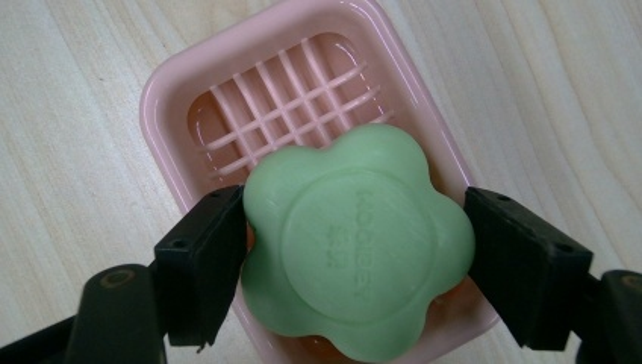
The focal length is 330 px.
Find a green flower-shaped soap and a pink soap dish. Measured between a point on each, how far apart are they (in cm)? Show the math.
Green flower-shaped soap: at (364, 247), depth ≈ 8.2 cm
Pink soap dish: at (306, 73), depth ≈ 12.1 cm
Difference across the image ≈ 5.8 cm
Depth difference = 12.1 - 8.2 = 3.9 cm
Distance = √(difference across the image² + depth difference²) = √(5.8² + 3.9²) = 7.0 cm
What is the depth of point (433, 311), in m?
0.107
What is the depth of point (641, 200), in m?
0.137
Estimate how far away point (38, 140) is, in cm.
13.1
